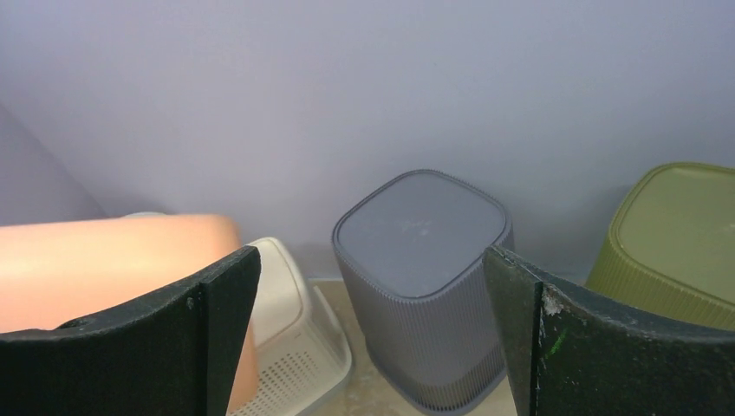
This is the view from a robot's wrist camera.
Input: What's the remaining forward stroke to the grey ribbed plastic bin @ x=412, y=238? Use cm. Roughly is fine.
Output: 19cm
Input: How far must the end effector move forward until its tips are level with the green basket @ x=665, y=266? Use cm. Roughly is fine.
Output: 11cm
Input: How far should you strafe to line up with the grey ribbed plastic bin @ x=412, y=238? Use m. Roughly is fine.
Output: 0.05m to the right
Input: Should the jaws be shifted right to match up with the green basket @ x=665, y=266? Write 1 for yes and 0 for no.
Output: 1
